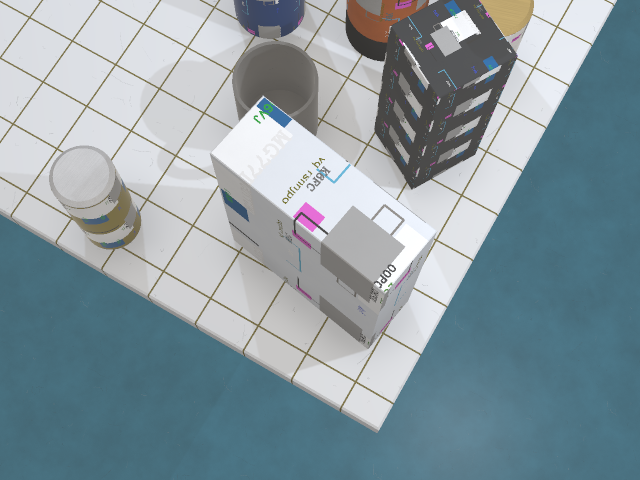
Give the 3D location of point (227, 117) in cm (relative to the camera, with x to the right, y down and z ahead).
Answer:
(-8.8, -11.7, 95.8)

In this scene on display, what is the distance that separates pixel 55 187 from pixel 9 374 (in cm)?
91.1

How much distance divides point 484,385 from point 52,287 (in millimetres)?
726

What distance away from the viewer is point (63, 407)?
1.606m

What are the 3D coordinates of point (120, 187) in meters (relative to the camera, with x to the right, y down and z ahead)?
(-0.164, -0.043, 0.826)

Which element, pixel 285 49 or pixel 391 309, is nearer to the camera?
pixel 391 309

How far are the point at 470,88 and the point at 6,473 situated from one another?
1.128 meters

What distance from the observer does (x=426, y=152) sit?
0.850 metres

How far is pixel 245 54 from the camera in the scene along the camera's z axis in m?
0.868

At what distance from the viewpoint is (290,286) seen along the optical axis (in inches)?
35.95

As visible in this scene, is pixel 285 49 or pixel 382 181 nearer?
pixel 285 49

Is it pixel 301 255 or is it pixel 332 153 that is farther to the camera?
pixel 301 255

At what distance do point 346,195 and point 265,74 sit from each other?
264mm

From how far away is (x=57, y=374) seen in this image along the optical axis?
1620 mm

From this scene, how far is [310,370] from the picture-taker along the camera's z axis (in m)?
0.892

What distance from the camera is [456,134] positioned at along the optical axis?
0.851 m

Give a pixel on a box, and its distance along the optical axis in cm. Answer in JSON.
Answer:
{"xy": [440, 86], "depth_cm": 74.0}

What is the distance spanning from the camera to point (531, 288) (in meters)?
1.664
